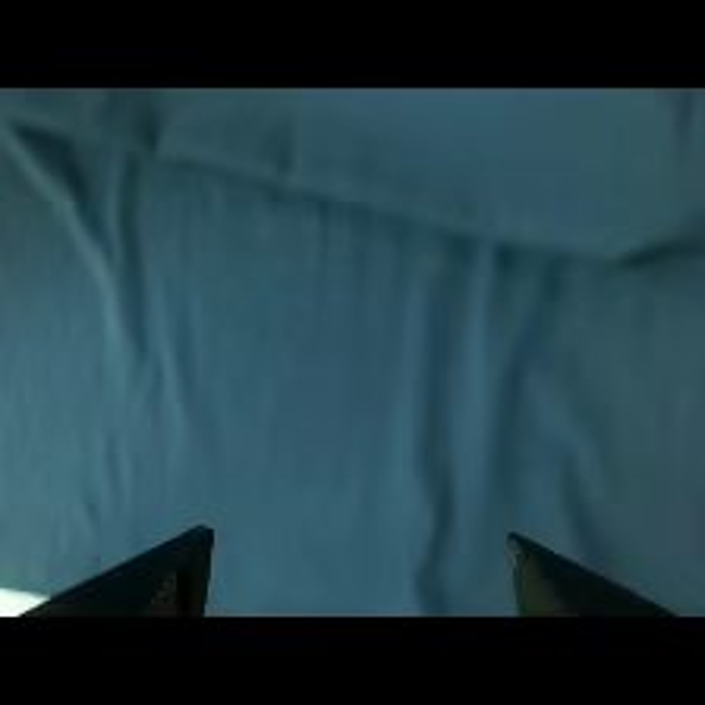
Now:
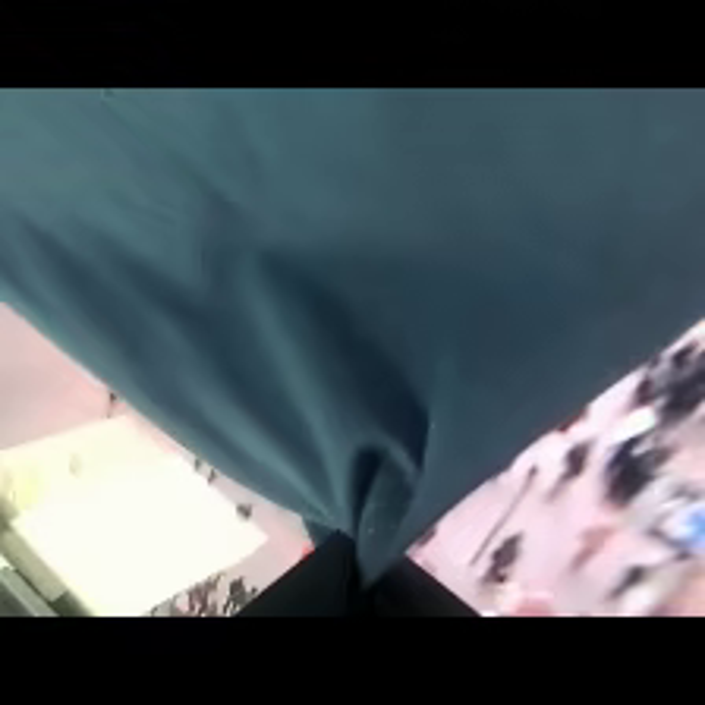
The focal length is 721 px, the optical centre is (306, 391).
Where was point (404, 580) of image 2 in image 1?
on the gripper
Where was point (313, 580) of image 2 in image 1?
on the gripper
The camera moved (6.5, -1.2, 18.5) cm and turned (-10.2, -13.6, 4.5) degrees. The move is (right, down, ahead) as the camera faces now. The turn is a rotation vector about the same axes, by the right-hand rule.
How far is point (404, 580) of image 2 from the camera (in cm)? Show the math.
Same point in image 1: it moves with the camera, so can't triangulate
Depth ≈ 12.8 cm
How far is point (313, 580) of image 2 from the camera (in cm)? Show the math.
Same point in image 1: it moves with the camera, so can't triangulate
Depth ≈ 12.8 cm
